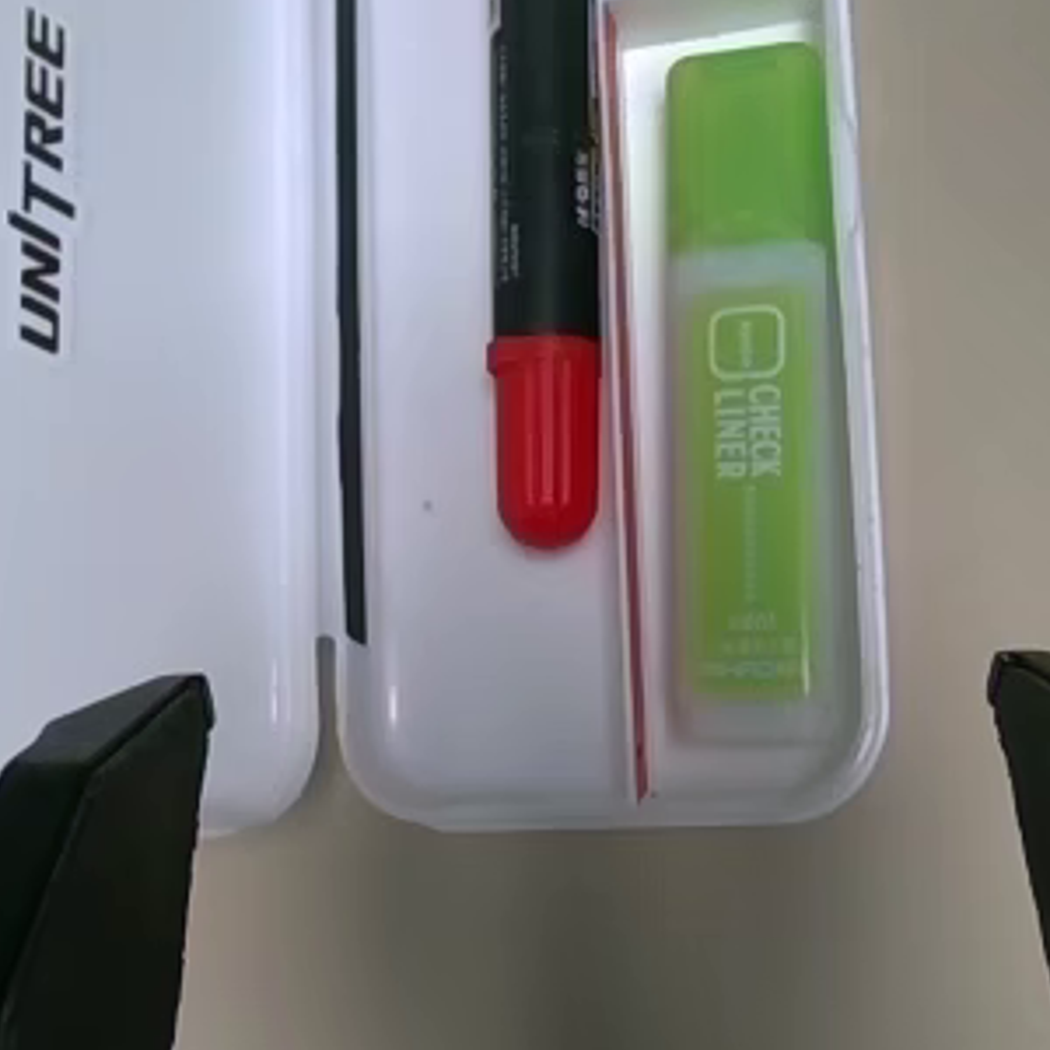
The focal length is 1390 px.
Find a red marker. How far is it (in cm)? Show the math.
Pixel: (547, 169)
Edges: (491, 185), (596, 185)
Size in pixels = 596 - 491 = 105 px
Real size ≈ 1.7 cm
Depth = focal length · real size / size in pixels = 1390 · 1.7 / 105 = 22.5 cm
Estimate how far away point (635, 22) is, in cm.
23.4
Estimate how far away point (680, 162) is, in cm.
22.3
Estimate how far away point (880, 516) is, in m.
0.215
